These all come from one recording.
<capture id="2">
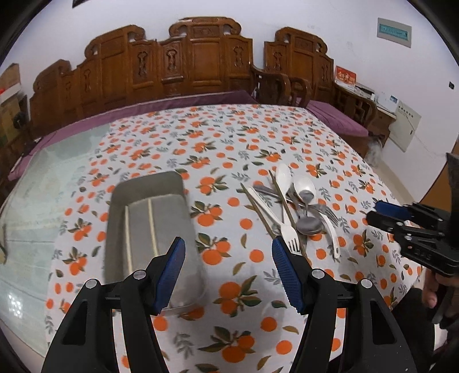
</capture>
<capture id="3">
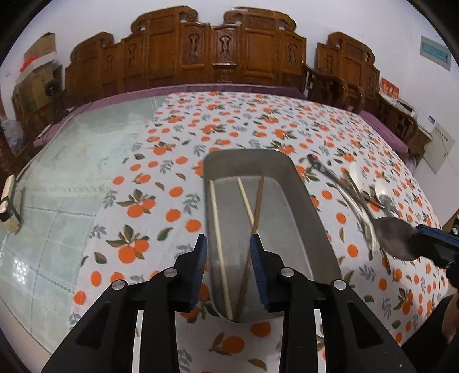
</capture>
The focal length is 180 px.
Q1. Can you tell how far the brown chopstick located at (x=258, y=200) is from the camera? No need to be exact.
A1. approx. 10 inches

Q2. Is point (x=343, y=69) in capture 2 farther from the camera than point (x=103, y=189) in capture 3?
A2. yes

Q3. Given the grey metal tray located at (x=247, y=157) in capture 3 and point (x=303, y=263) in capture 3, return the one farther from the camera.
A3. the grey metal tray located at (x=247, y=157) in capture 3

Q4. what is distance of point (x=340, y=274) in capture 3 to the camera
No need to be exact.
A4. approx. 5 inches

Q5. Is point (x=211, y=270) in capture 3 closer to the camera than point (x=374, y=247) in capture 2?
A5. yes

